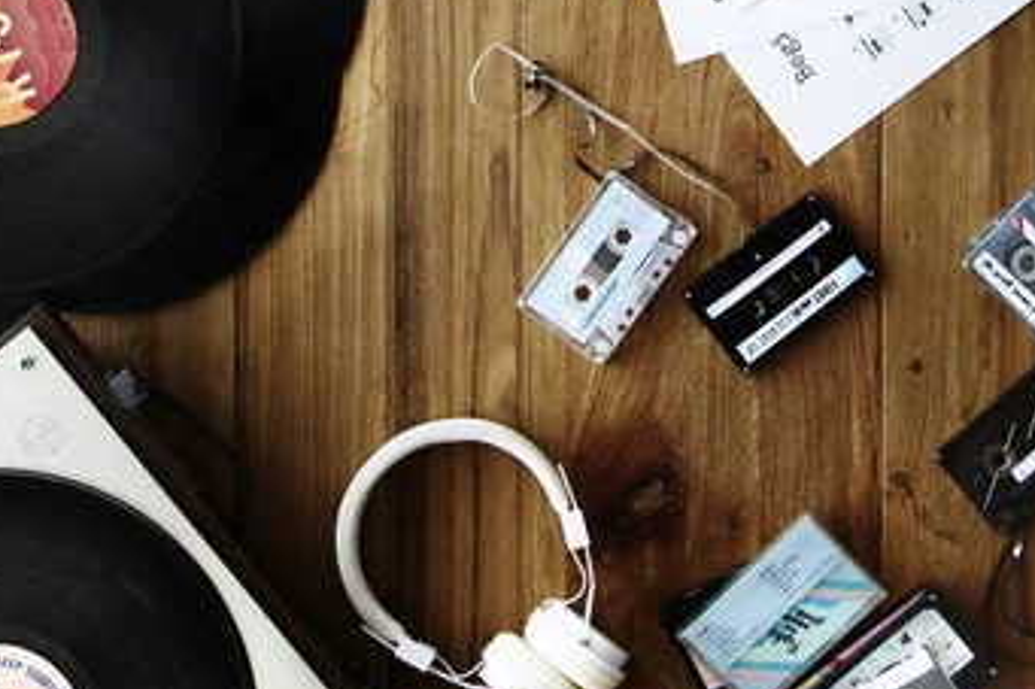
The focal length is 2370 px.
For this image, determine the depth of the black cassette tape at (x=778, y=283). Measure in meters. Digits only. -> 1.4
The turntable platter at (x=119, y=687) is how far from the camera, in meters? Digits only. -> 1.3
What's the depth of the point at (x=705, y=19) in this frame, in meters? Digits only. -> 1.4
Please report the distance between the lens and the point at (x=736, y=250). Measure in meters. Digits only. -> 1.4
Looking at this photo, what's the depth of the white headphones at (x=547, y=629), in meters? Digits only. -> 1.4
